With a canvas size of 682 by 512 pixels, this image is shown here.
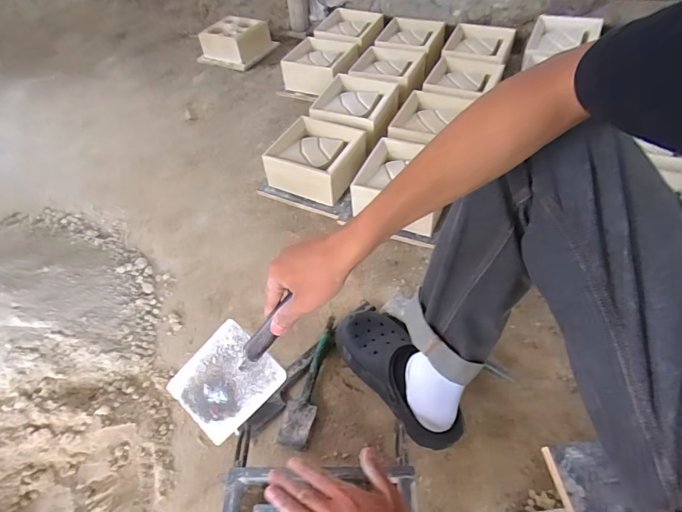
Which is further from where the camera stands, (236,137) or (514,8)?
(514,8)

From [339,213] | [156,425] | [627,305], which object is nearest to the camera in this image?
[627,305]

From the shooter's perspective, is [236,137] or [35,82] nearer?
[236,137]

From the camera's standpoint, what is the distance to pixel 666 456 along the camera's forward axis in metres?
0.342

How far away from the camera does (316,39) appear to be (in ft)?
4.599

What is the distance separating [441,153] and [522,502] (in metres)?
0.546

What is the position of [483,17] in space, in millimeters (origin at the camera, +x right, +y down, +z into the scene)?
(574, -959, 1593)

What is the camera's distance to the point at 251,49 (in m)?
1.504

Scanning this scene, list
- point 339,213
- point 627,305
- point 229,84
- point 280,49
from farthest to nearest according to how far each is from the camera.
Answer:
point 280,49
point 229,84
point 339,213
point 627,305

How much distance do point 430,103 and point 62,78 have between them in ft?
4.660

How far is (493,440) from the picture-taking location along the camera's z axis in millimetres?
649

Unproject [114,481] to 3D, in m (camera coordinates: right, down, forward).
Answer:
(-0.364, 0.361, 0.636)

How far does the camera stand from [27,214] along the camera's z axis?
104.7cm

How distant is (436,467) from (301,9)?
1.658m

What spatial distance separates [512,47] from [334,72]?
704mm

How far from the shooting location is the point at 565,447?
0.472 m

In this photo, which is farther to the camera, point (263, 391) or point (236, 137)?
point (236, 137)

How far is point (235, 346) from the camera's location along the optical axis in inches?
20.74

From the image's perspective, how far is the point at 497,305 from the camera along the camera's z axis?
1.676ft

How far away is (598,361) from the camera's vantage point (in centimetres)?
40.0

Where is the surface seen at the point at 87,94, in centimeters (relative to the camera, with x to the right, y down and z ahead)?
(-89.8, -57.0, 140.2)

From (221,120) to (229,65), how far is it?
37.8cm

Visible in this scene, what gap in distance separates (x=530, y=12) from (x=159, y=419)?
6.166 ft
